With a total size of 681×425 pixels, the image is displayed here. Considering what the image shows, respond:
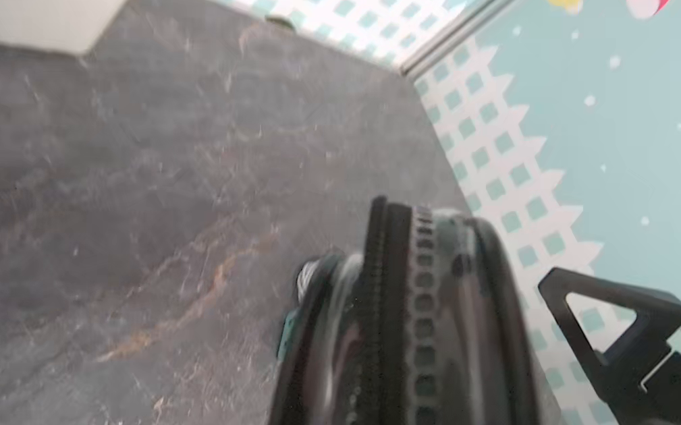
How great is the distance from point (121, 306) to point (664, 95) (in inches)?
28.33

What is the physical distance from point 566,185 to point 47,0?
0.700m

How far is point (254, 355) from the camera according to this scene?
36.4 cm

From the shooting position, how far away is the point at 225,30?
505 mm

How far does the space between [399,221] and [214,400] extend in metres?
0.294

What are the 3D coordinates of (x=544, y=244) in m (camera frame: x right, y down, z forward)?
(0.342, 0.048, 0.738)

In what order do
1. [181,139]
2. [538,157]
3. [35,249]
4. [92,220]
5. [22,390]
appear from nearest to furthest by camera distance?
1. [22,390]
2. [35,249]
3. [92,220]
4. [181,139]
5. [538,157]

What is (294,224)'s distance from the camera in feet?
1.492

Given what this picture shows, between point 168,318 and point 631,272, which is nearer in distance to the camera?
point 168,318

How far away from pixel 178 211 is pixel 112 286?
7.7cm

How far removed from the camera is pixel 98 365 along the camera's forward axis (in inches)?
11.37

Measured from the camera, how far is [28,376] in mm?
264

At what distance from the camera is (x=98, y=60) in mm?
375

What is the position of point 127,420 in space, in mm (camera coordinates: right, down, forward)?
(-124, 113, 288)

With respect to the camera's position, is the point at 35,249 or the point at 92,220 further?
the point at 92,220

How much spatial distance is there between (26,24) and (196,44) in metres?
0.173

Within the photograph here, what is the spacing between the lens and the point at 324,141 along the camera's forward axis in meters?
0.554

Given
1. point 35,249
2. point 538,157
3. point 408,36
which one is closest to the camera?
point 35,249

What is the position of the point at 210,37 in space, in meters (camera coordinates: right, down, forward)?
(-0.137, -0.178, 0.485)

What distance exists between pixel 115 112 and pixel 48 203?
3.65 inches

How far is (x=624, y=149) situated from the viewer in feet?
2.145

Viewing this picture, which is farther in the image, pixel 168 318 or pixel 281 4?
pixel 281 4

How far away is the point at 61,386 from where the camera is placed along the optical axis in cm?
27.3
